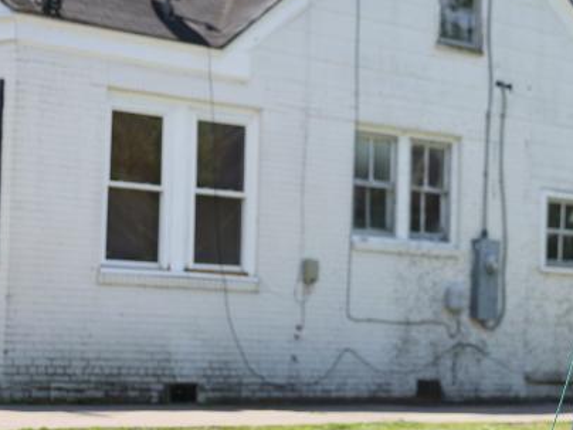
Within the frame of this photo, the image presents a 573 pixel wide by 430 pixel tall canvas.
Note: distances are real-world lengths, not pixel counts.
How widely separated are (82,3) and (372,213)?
4.68 meters

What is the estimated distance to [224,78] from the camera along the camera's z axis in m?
18.1

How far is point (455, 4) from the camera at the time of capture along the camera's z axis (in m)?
20.9

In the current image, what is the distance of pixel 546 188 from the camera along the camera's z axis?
21.6m

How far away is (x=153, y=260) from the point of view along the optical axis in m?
17.7

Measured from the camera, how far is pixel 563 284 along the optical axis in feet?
71.5

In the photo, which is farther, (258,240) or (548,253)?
(548,253)

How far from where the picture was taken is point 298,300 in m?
18.8

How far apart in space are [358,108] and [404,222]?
1.62m

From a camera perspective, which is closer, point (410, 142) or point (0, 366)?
point (0, 366)

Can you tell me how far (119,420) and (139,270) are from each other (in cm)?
361

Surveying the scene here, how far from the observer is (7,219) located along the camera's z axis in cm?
1646

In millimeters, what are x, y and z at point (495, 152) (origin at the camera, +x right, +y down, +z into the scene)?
(2803, -839, 20989)

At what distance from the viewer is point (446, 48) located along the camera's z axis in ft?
67.5

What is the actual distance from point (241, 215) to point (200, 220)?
0.57 m

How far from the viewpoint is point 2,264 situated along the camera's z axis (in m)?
16.4

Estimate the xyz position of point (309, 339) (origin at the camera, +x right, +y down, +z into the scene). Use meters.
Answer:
(0.28, 1.50, 18.94)

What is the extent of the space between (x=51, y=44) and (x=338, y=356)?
5286 millimetres

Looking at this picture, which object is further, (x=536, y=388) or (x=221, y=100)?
(x=536, y=388)

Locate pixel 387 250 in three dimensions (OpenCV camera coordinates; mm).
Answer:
(1271, 444, 19689)

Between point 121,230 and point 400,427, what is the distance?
4.43 metres
